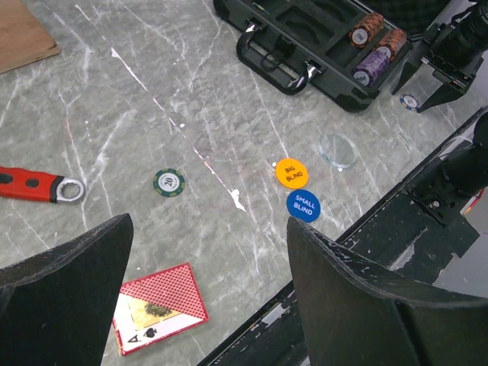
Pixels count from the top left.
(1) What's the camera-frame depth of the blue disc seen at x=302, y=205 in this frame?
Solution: 44.9 cm.
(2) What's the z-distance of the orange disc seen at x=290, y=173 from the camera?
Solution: 46.9 cm.
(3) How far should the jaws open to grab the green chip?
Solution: 4.1 cm.
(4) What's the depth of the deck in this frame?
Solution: 33.3 cm.
